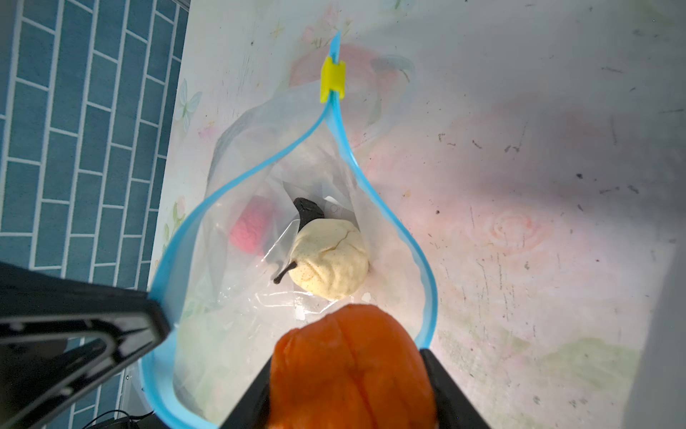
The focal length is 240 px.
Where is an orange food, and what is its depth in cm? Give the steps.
Position in the image: (348, 377)
Opposite edges: (271, 366), (424, 366)
Size in the image = 424 - 271 = 153 px
Real size ≈ 4.7 cm
Distance from the camera = focal length × real size / size in the image = 240 × 4.7 / 153 = 7.4 cm
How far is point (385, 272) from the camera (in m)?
0.236
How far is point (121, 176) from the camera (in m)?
0.533
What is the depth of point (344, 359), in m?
0.071
